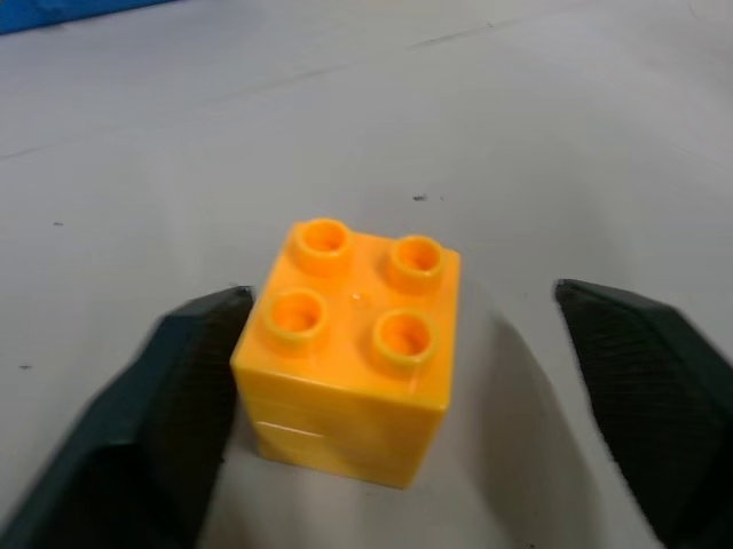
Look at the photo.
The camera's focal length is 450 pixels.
What's the camera depth reading for the cube @ (349, 356)?
[A] 3.9 centimeters
[B] 2.1 centimeters
[C] 7.2 centimeters
[D] 1.1 centimeters
[C] 7.2 centimeters
For this image, determine the depth of pixel (155, 398).
[A] 9.3 centimeters
[B] 6.3 centimeters
[B] 6.3 centimeters
Could you estimate how much farther pixel (454, 272) is from the camera than pixel (118, 380)?
2.1 centimeters
Please give distance of pixel (304, 391) from the cube @ (349, 356).
0.9 centimeters
Give the depth of pixel (222, 366) relative to the camera.
[A] 8.2 centimeters
[B] 17.0 centimeters
[A] 8.2 centimeters
